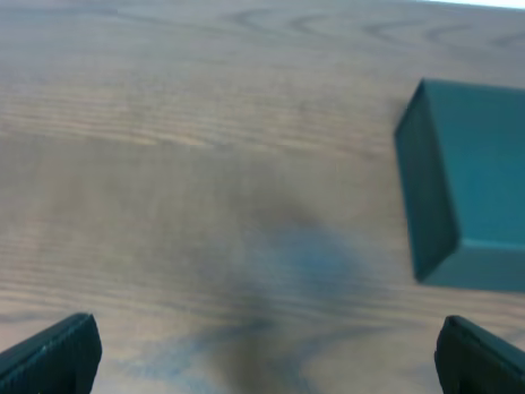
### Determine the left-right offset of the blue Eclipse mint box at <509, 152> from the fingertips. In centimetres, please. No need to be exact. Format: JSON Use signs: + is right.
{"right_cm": 20}

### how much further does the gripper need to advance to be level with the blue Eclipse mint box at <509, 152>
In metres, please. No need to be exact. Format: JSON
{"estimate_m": 0.22}

